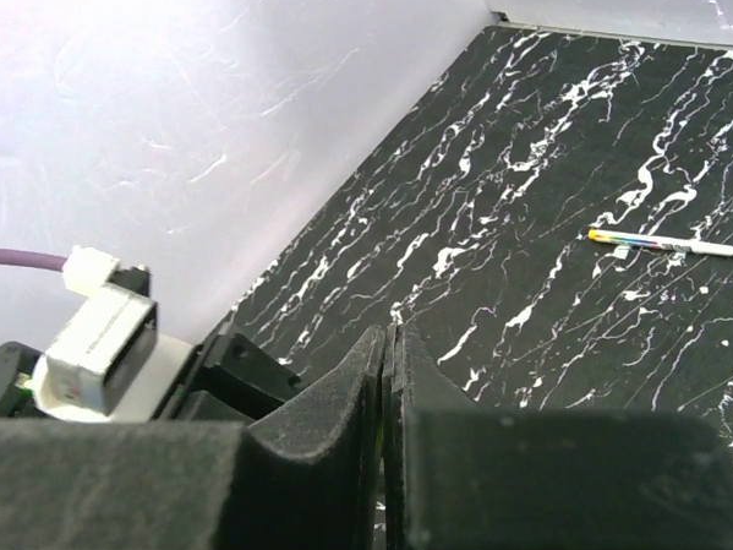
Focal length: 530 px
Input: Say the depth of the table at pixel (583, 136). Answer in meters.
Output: 0.559 meters
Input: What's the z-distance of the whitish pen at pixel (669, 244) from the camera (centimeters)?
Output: 43.0 centimeters
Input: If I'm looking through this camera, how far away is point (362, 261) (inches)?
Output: 26.0 inches
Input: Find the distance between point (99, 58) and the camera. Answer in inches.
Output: 23.8 inches
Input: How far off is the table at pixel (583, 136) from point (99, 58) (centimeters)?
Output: 53.5 centimeters
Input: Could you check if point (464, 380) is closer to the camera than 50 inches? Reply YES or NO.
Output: YES
